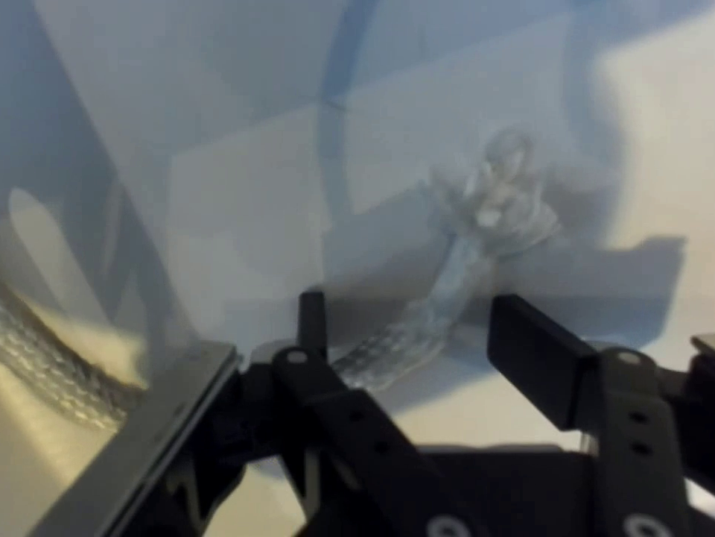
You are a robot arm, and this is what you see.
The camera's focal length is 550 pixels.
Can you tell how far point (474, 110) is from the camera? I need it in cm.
14.2 cm

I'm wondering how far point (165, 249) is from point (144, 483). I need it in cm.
9.1 cm

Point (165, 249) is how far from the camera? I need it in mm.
160 mm

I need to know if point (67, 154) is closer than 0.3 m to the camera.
yes

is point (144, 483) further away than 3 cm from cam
yes

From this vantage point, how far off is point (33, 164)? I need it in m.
0.148 m

